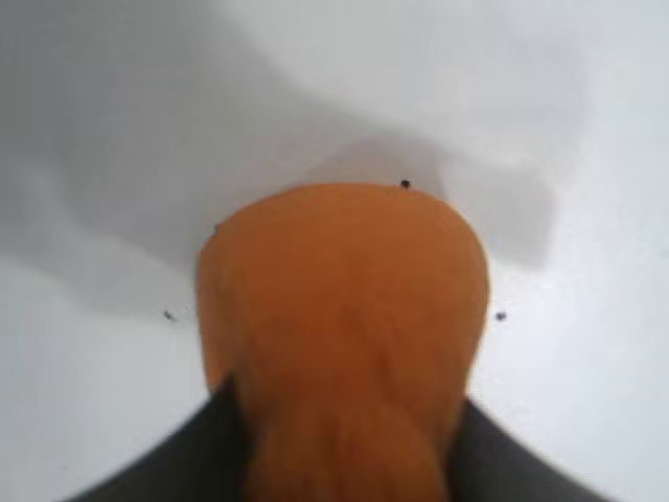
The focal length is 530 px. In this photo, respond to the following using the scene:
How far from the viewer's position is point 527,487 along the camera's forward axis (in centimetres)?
6.7

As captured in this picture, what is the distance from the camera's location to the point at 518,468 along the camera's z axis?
2.88 inches
